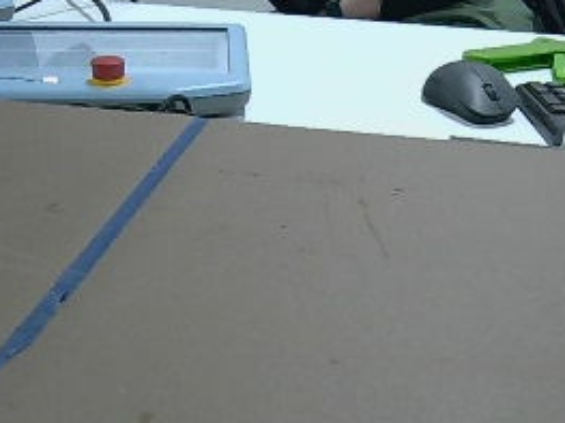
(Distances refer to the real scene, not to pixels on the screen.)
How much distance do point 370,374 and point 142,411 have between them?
0.270ft

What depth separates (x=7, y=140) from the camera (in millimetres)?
559

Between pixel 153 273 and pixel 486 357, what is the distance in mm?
145

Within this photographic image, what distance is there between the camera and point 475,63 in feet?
3.145

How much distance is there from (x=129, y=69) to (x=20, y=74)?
0.318 feet

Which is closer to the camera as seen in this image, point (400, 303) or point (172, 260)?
point (400, 303)

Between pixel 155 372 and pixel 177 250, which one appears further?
pixel 177 250

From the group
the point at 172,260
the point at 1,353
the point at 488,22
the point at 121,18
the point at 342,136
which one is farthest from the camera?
the point at 488,22

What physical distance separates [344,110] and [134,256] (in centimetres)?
52.5

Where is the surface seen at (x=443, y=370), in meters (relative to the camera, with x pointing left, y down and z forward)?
(-0.059, 0.058, 0.360)

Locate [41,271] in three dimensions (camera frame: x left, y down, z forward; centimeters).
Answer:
(10.1, 2.6, 42.2)

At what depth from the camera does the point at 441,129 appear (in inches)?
35.20

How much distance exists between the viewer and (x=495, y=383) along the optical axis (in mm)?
351

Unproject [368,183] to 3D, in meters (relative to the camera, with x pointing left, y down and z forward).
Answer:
(-0.045, -0.014, 0.517)

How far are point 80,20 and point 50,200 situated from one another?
27.62 inches

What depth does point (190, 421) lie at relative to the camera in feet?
1.076

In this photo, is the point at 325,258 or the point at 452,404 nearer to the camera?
the point at 452,404

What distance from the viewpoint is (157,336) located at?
0.376 m

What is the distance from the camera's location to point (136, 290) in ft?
1.340

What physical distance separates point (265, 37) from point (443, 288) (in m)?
0.779

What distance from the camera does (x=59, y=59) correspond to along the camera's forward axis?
95.6cm

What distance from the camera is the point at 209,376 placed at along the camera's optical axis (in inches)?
13.86

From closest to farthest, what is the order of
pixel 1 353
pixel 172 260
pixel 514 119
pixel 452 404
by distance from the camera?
1. pixel 452 404
2. pixel 1 353
3. pixel 172 260
4. pixel 514 119
